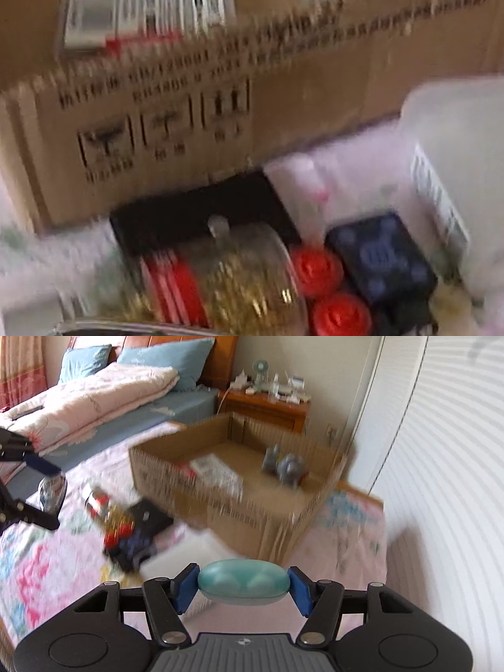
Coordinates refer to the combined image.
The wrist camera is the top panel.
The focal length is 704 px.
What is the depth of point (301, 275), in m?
0.23
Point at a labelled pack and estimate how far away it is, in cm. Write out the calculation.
Pixel: (145, 10)
Opposite edges: (62, 20), (235, 10)
Span in pixels = √((235 - 62)² + (20 - 10)²) = 173 px
Actual span ≈ 8.5 cm
Depth = focal length × actual span / span in pixels = 704 × 8.5 / 173 = 34.6 cm
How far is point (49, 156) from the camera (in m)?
0.25
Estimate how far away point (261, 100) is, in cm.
27.6
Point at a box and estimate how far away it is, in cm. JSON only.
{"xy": [239, 99], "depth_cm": 27.0}
